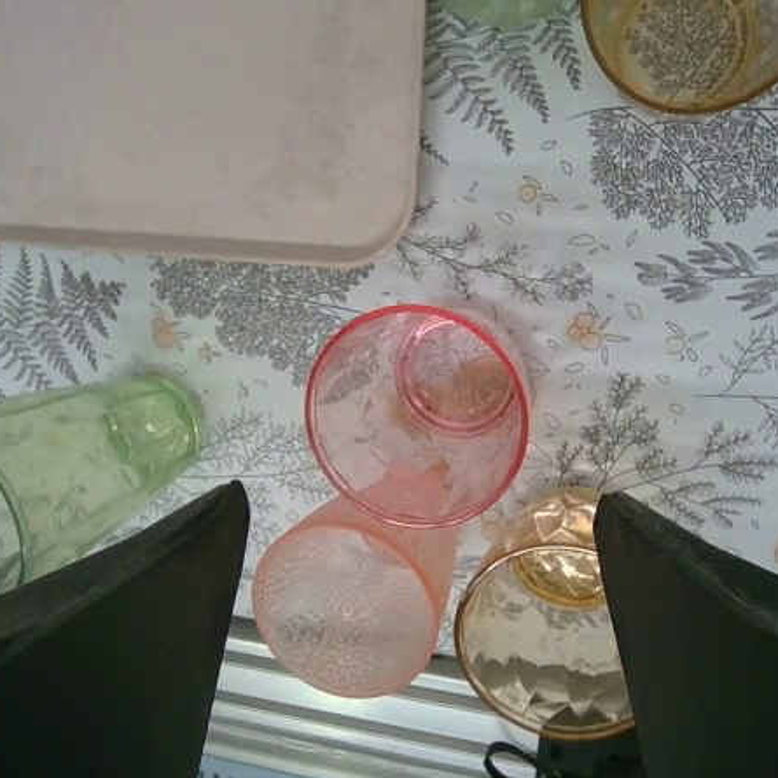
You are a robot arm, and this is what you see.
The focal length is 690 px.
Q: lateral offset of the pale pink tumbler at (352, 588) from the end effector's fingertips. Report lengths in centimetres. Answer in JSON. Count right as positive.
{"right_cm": -2.8}
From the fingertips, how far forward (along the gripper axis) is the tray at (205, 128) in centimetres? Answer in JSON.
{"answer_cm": 23.4}
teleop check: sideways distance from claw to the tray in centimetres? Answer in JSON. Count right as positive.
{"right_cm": -10.6}
